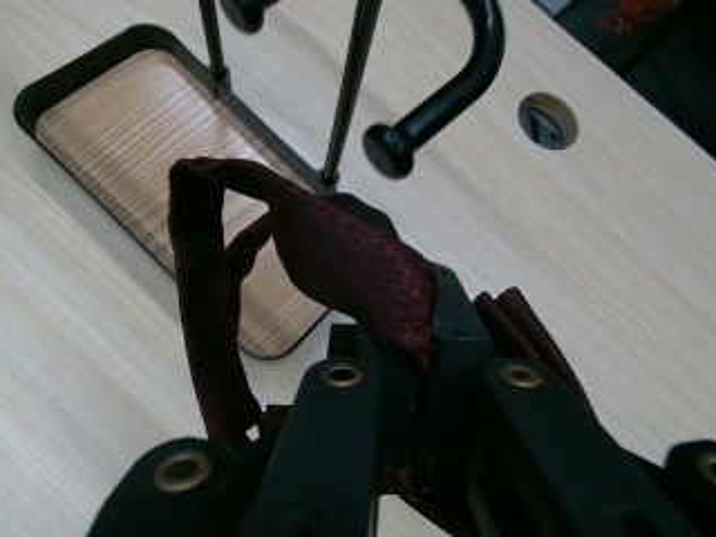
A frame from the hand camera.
Q: Give me the depth of the dark red strap seen at (356, 253). Measure in cm.
A: ~9.3cm
Q: What's the z-distance of the point at (121, 388) from the camera, in cm?
A: ~25.3cm
Q: the depth at the point at (260, 318), in cm?
A: ~27.3cm
Q: How much distance separates the camera from the point at (446, 372), in cm?
A: ~7.8cm
Q: camera to the point at (421, 77) distance pls
Measure in cm.
A: ~35.5cm
Q: Could you estimate how far the point at (1, 128) is from the camera, in cm?
A: ~28.1cm
Q: Ranking the point at (70, 363) and the point at (303, 115) by distance from the camera, which comes out farther?
A: the point at (303, 115)
